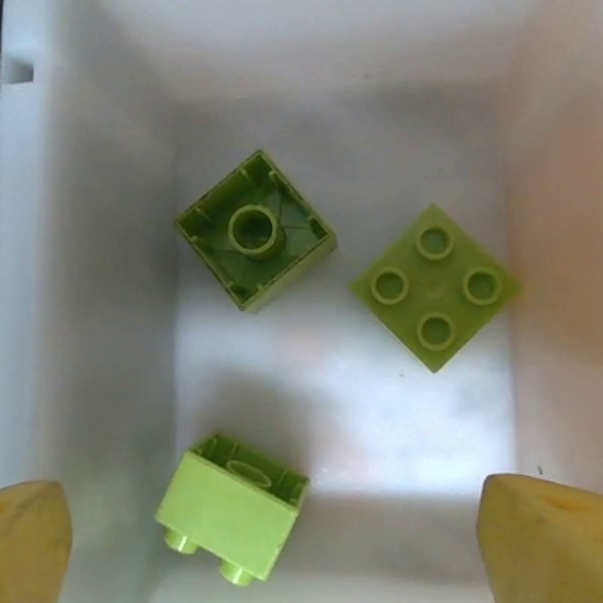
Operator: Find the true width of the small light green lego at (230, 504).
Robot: 3 centimeters.
